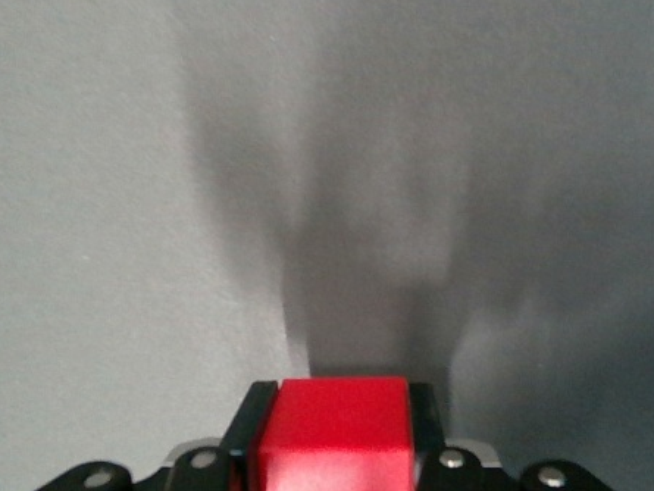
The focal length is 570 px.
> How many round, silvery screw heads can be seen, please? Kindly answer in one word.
Four
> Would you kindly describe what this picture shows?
A red block sits between the black fingers of a gripper, in front of a plain grey surface with soft shadows across it.
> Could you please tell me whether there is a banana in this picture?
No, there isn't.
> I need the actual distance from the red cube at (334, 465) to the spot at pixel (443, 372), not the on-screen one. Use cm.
Approx. 6.0 centimeters
